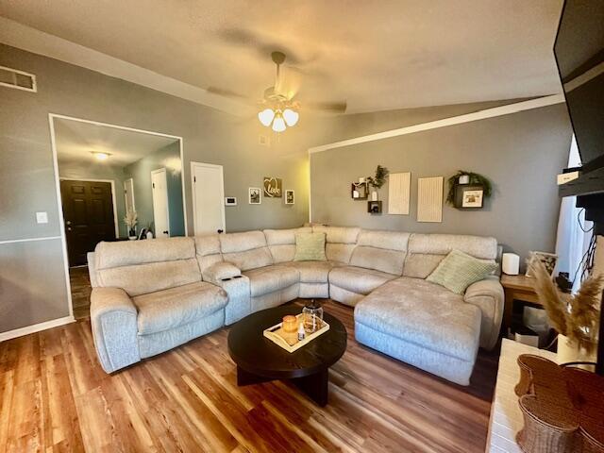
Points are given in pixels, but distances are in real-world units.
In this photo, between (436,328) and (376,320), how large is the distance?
47 cm

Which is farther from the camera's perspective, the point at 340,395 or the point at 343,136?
the point at 343,136

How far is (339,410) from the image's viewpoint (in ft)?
5.18

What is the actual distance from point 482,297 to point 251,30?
9.91 ft

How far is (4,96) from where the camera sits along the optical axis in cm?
242

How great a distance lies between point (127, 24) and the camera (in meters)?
2.03

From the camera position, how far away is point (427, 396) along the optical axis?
169cm

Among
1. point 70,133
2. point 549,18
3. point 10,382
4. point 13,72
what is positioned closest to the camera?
point 549,18

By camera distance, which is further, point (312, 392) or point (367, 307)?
point (367, 307)

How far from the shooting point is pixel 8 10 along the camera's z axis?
1993 mm

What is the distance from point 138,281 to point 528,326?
388 centimetres

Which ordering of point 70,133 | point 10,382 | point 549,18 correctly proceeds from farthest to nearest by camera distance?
point 70,133 > point 10,382 > point 549,18

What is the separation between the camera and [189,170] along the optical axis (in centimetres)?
385

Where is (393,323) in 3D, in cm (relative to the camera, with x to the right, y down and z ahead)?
(77, 81, 199)

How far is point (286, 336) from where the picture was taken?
171 centimetres

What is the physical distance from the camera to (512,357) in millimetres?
1288

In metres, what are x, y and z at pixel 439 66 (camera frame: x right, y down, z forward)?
(1.26, -1.47, 2.18)

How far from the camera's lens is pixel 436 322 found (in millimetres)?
1843

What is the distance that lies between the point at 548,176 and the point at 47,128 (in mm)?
5621

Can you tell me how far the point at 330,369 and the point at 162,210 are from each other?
432 centimetres

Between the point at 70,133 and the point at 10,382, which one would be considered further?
the point at 70,133

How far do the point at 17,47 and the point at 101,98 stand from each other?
0.72 metres

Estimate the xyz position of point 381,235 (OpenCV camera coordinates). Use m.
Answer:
(1.17, 0.13, 3.48)
